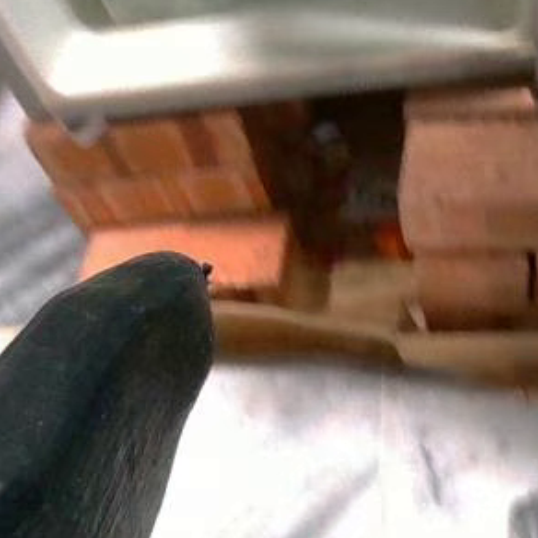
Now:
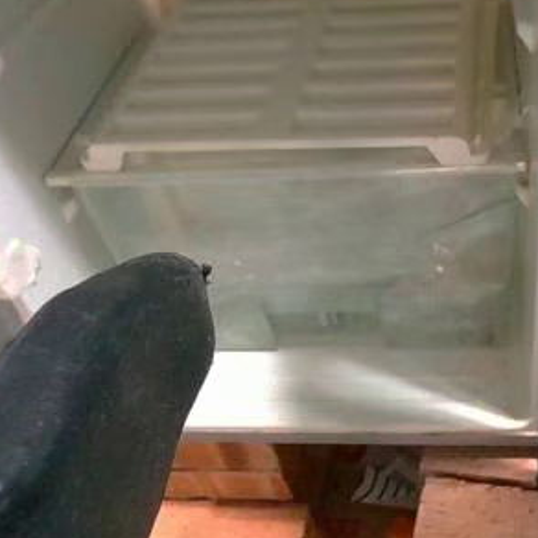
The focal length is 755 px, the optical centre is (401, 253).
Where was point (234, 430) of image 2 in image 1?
[193, 83]
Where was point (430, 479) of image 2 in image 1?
[416, 120]
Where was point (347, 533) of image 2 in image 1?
[333, 251]
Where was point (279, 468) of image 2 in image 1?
[253, 164]
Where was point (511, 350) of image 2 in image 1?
out of view
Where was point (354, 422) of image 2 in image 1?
[326, 61]
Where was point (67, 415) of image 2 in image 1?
on the gripper
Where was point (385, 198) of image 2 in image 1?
out of view
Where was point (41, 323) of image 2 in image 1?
on the gripper
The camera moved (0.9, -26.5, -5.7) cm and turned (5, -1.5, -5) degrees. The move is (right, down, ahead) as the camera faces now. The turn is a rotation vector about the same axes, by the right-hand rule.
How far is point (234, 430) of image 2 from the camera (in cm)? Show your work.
Same point in image 1: (193, 83)
Lens distortion: small
With the camera's turn undone = (193, 83) rotated by (-5, 1.5, 5) degrees = (230, 136)
Parallax in y = 136 - 430 = -294 px
Pixels from centre = 136 - 253 = -117 px
Depth = (focal length · move down - pixels from centre · move ahead) / parallax = (755 · (-26.5) - (-117) · (-5.7)) / (-294) = (-20007.5 - 666.9) / (-294) = -20674.4 / (-294) = 70.3 cm
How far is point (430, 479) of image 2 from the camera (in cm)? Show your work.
Same point in image 1: (416, 120)
Lens distortion: small
With the camera's turn undone = (416, 120) rotated by (-5, 1.5, 5) degrees = (444, 190)
Parallax in y = 190 - 479 = -289 px
Pixels from centre = 190 - 253 = -63 px
Depth = (focal length · move down - pixels from centre · move ahead) / parallax = (755 · (-26.5) - (-63) · (-5.7)) / (-289) = (-20007.5 - 359.1) / (-289) = -20366.6 / (-289) = 70.5 cm
